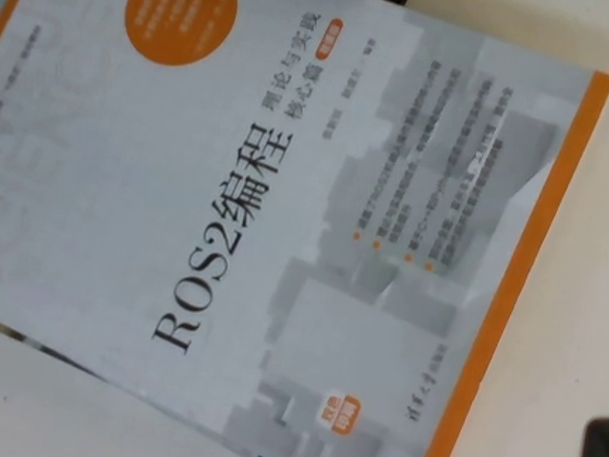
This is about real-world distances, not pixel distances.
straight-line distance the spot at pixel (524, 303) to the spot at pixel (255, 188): 12.8 centimeters
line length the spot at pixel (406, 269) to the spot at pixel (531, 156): 6.7 centimeters
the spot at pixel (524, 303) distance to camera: 37.6 centimeters
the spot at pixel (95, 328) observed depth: 36.4 centimeters
